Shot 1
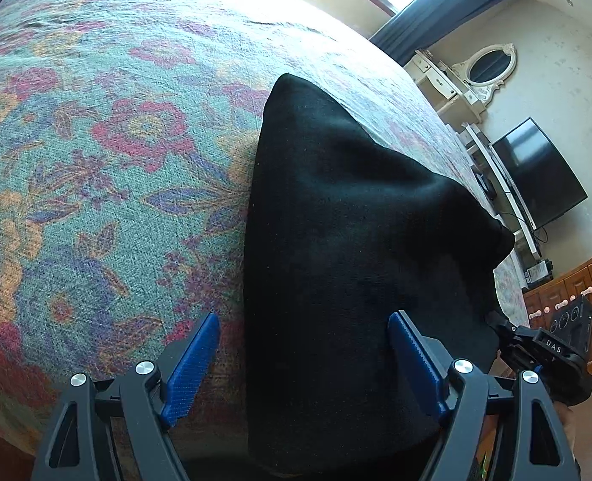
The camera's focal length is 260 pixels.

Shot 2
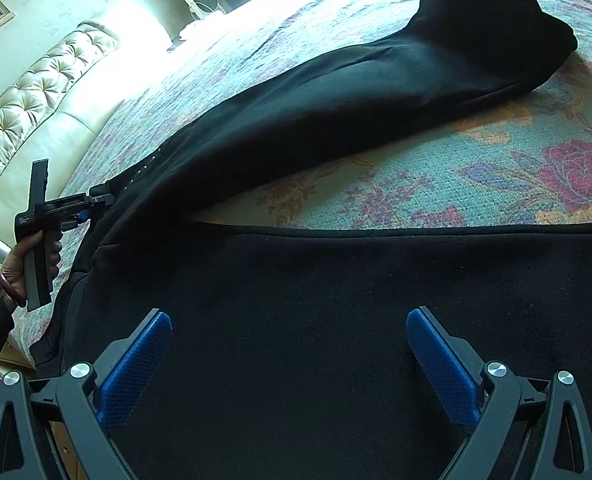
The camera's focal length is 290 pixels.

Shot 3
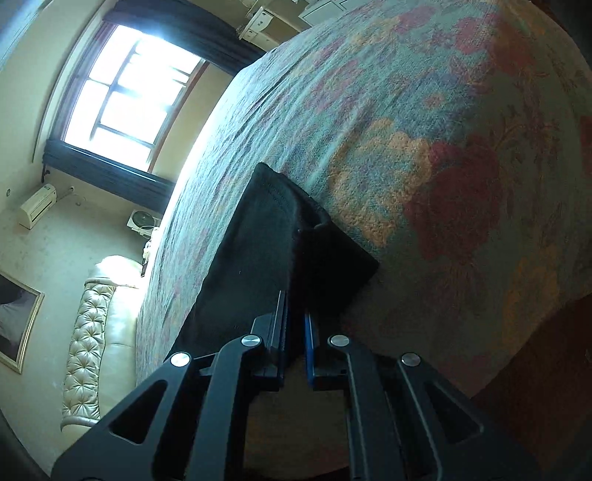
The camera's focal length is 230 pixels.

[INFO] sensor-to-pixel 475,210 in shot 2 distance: 11.2cm
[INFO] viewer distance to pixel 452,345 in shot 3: 6.9cm
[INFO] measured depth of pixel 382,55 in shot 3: 14.2cm
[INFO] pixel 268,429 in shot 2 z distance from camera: 10.5cm
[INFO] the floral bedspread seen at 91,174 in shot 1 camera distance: 9.7cm
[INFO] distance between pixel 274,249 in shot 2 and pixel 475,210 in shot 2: 10.2cm
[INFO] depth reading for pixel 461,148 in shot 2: 13.0cm
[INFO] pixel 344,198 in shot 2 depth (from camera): 15.1cm
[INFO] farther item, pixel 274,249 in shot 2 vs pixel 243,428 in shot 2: pixel 274,249 in shot 2
